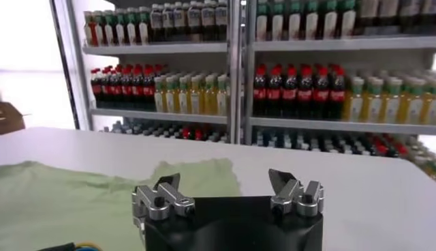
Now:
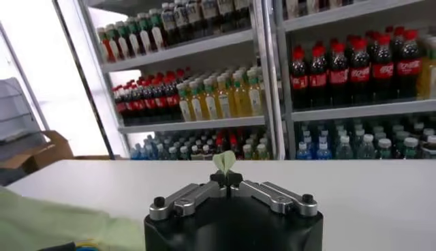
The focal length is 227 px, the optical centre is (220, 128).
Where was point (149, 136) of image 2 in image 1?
[118, 121]
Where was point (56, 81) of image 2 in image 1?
[19, 51]
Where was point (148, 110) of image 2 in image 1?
[123, 96]
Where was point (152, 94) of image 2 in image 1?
[130, 82]
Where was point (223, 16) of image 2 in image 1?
[204, 27]
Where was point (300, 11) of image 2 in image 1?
[267, 37]
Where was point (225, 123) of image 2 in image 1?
[192, 118]
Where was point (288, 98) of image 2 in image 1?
[249, 105]
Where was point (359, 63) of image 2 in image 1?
[304, 86]
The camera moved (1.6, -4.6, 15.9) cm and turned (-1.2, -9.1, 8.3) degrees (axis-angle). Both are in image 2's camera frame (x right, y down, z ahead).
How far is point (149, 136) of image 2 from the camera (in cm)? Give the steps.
Same point in image 1: (118, 121)
Lens distortion: small
Without the rotation = (118, 121) rotated by (1.2, 9.1, -8.3) degrees = (158, 128)
Parallax in x = 158 - 149 = 9 px, too small to triangulate
Estimated depth ≈ 150.6 cm
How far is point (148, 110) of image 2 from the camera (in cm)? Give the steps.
Same point in image 1: (123, 96)
Lens distortion: small
Without the rotation = (123, 96) rotated by (1.2, 9.1, -8.3) degrees = (159, 104)
Parallax in x = 159 - 148 = 11 px
Pixels from centre = 159 - 220 = -61 px
Depth = (focal length × move right - pixels from centre × move ahead) / parallax = (227 × 1.6 - (-61) × 15.9) / 11 = (363.2 - (-969.9)) / 11 = 1333.1 / 11 = 121.2 cm
